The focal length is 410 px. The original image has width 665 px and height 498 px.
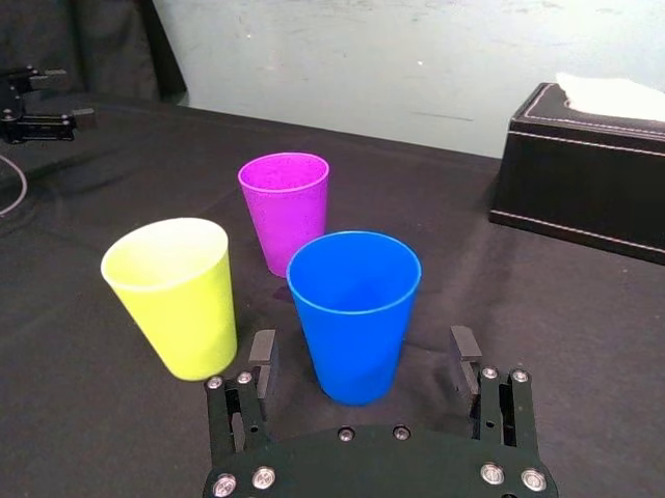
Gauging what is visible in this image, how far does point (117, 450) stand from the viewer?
210mm

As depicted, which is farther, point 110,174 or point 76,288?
point 110,174

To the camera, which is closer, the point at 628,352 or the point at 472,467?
the point at 472,467

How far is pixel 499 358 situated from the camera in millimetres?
250

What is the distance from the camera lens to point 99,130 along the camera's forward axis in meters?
0.624

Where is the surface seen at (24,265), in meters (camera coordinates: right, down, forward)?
(-0.268, 0.008, 0.347)

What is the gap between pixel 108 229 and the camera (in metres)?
0.388

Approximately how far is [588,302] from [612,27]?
0.492 meters

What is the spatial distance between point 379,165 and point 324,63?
0.456 metres

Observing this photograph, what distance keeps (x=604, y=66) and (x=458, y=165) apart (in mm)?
326

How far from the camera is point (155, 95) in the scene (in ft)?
3.052

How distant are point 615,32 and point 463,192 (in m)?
0.382

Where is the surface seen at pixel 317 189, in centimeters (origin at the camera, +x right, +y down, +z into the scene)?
(-1.3, -4.3, 26.5)

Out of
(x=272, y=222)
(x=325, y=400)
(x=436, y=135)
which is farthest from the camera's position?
(x=436, y=135)

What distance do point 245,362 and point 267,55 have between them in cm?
81.9

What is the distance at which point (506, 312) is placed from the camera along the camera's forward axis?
11.08 inches

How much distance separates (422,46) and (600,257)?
534mm

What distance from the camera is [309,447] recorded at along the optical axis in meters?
0.119

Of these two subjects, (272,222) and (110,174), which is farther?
(110,174)

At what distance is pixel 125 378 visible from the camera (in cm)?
24.8

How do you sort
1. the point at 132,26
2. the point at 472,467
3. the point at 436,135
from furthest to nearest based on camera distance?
1. the point at 132,26
2. the point at 436,135
3. the point at 472,467

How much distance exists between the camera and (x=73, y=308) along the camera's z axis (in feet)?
0.985

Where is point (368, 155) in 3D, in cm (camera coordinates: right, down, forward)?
(3.9, -12.5, 50.7)
